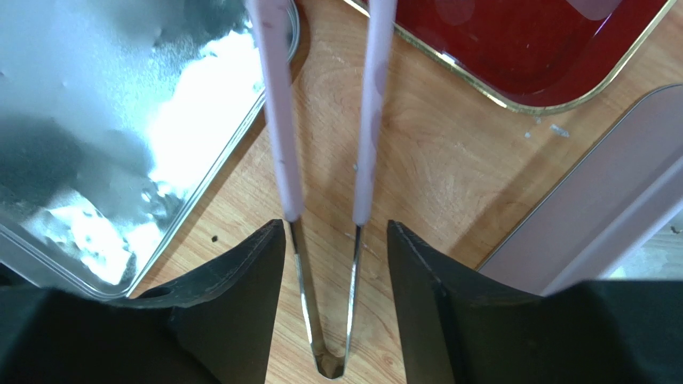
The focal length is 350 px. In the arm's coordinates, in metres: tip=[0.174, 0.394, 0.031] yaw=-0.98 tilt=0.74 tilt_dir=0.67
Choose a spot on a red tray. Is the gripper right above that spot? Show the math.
Red tray: at (539, 51)
Where the gripper would land: (338, 222)
Error right in the picture ≈ 0.085 m
Error up in the picture ≈ 0.074 m
Picture right, in the arm's axes = (cos(yaw), sin(yaw)) = (cos(-0.98), sin(-0.98)) = (0.557, -0.830)
Picture up, in the arm's axes = (-sin(yaw), cos(yaw)) = (0.830, 0.557)
Move = error right × picture right + error up × picture up = 0.085 × (0.557, -0.830) + 0.074 × (0.830, 0.557) = (0.109, -0.029) m
Goal = tip + move = (0.174, 0.394) + (0.109, -0.029) = (0.283, 0.365) m
Distance to move = √(0.109² + (-0.029)²) = 0.113 m
Lined up (within 0.02 m)? 0.113 ≥ 0.02, so no
